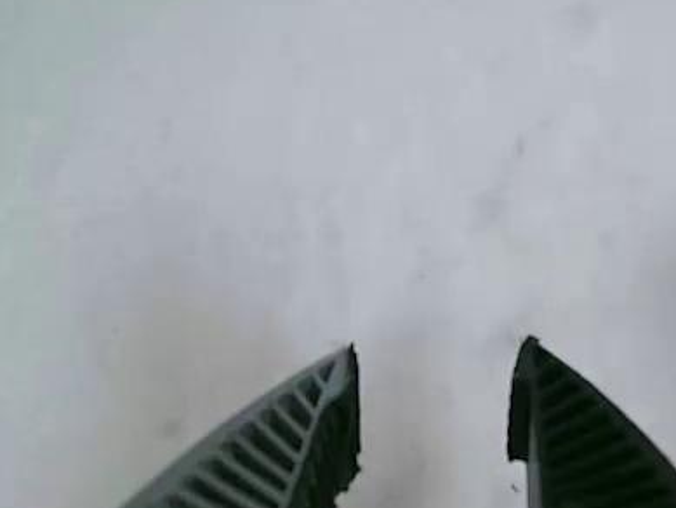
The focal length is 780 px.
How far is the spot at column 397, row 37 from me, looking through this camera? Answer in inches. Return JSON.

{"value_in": 8.6}

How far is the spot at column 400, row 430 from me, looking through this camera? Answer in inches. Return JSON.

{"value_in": 6.8}

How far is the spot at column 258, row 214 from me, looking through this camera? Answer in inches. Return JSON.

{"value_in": 8.3}

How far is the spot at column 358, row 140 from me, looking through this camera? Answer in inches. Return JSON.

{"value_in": 8.2}

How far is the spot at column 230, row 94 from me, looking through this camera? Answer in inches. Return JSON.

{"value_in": 9.1}

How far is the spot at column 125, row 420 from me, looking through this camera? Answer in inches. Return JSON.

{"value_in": 7.8}

